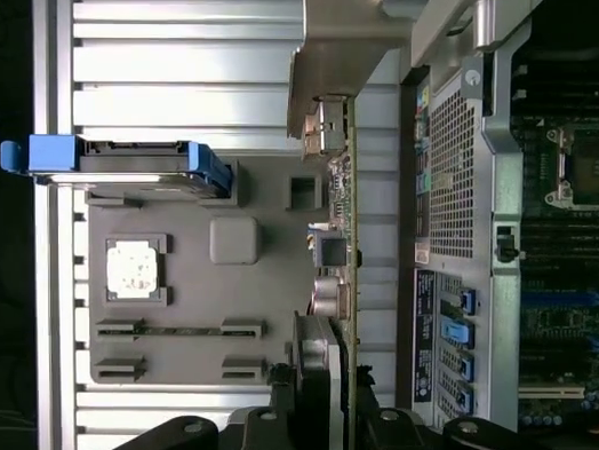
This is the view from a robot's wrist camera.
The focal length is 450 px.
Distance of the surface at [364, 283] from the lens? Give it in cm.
It's about 41.4 cm away.
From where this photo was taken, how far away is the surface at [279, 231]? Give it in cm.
The camera is 40.9 cm from the surface at [279, 231].
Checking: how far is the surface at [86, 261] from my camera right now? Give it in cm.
The depth is 41.4 cm.
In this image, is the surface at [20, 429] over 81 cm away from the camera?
Yes.
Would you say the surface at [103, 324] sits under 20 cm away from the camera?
No.
